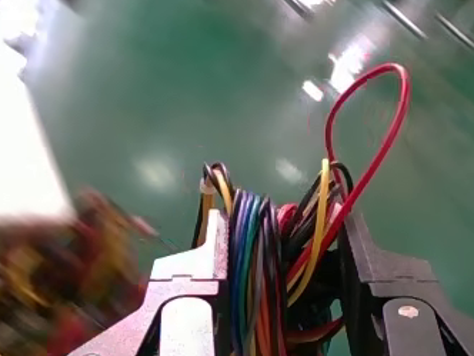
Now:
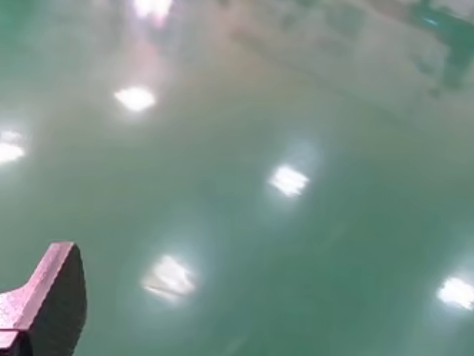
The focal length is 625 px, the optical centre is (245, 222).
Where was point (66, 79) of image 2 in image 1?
[264, 150]
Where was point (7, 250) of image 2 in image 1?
hidden
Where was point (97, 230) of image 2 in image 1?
hidden
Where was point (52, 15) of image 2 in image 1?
[266, 88]
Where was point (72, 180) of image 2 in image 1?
hidden
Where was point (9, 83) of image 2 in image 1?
[217, 139]
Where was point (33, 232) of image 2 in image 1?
hidden
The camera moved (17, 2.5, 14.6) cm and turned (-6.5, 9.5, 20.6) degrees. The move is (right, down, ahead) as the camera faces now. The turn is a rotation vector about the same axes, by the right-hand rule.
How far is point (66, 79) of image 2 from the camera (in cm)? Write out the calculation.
In image 1: (264, 150)
Lens distortion: small
Corrected for the turn = (264, 150) rotated by (6.5, -9.5, -20.6) degrees = (121, 94)
Disparity in x = 121 - 66 = 55 px
Pixels from centre = 121 - 245 = -124 px
Depth = (focal length × move right - pixels from centre × move ahead) / disparity = (625 × 17 - (-124) × 14.6) / 55 = (10625 - (-1810.4)) / 55 = 12435.4 / 55 = 226.1 cm
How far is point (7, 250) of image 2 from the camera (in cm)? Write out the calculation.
In image 1: hidden, so can't triangulate
Depth by eye ≈ 151.1 cm
